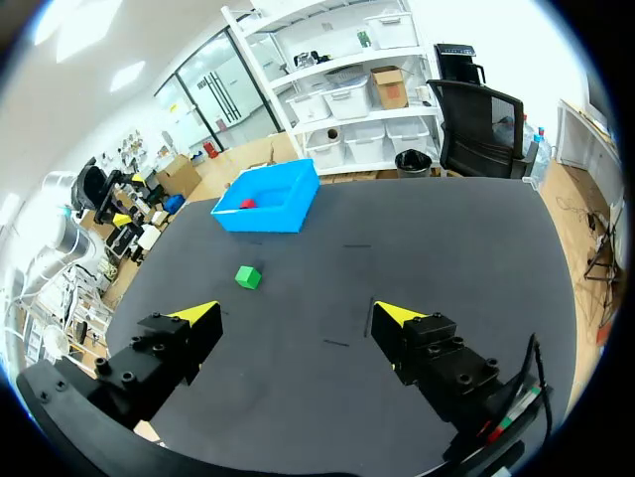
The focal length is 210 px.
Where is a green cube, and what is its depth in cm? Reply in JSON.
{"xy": [248, 277], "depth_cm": 34.7}
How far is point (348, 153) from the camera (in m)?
1.568
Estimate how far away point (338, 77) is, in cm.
112.5
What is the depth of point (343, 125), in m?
1.437
